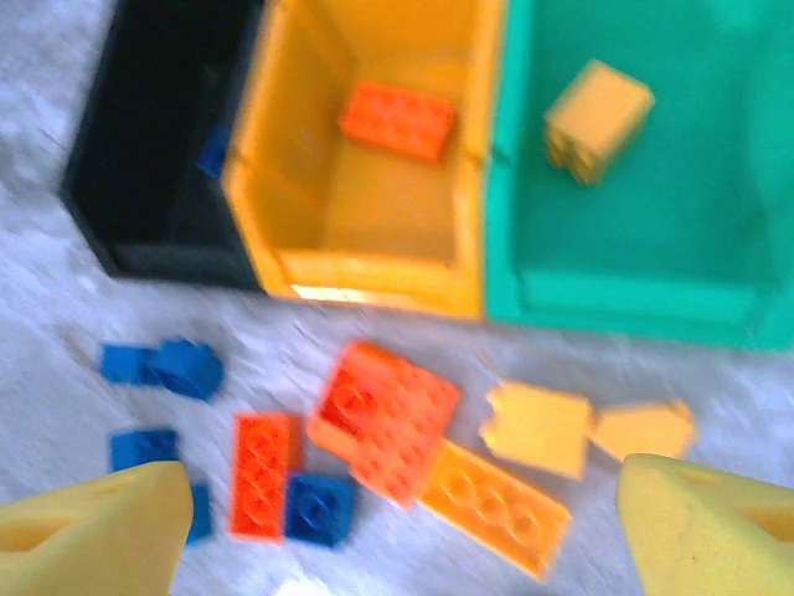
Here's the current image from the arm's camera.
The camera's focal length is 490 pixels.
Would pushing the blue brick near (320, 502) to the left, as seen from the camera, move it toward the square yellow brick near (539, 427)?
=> no
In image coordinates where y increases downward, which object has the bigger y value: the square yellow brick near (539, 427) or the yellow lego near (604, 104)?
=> the square yellow brick
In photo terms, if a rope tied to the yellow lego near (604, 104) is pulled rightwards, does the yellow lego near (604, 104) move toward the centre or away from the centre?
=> away from the centre
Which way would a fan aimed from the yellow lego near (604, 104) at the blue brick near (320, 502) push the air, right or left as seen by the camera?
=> left
